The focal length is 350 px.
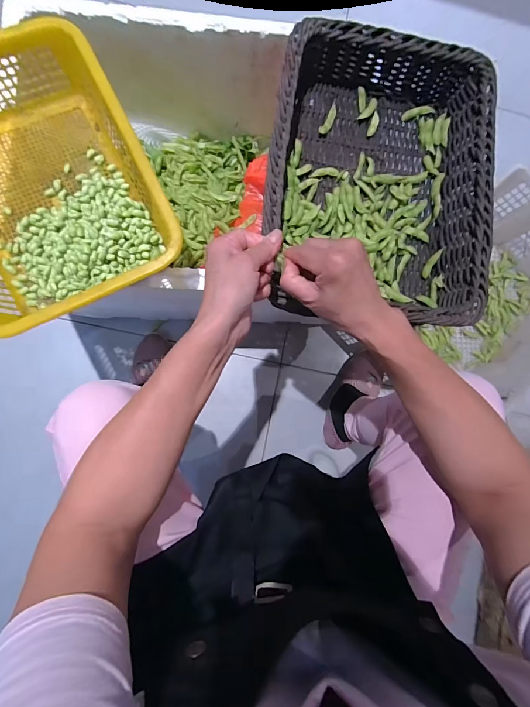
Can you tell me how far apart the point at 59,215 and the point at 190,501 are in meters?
0.430

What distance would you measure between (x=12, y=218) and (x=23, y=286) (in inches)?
4.00

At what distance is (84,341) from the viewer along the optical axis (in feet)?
2.568

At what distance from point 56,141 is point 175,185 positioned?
0.258 m

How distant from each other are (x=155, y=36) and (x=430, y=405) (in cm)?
75.0

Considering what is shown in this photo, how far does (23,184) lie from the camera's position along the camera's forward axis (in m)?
0.500

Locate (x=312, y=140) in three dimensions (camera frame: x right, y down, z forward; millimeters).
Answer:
(73, -329, 536)

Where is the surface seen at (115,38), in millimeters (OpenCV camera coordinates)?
(-253, -533, 587)

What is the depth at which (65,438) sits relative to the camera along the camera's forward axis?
33.0cm

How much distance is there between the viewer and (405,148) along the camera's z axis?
1.791ft

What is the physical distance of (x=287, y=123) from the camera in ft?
1.470

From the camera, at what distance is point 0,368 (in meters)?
0.791

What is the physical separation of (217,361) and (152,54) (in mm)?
644

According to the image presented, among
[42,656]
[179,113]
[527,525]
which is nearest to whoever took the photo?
[42,656]

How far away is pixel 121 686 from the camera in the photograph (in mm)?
196

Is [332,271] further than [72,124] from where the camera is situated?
No

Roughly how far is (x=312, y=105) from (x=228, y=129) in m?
0.308

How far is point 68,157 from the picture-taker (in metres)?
0.507

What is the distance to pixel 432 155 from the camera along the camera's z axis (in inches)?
21.29

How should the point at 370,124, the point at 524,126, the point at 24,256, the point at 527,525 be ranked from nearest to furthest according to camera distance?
the point at 527,525
the point at 24,256
the point at 370,124
the point at 524,126

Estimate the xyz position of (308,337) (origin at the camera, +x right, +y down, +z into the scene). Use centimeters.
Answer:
(10.6, -3.9, 84.6)

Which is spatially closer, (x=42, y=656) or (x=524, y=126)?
(x=42, y=656)

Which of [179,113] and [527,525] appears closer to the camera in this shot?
[527,525]
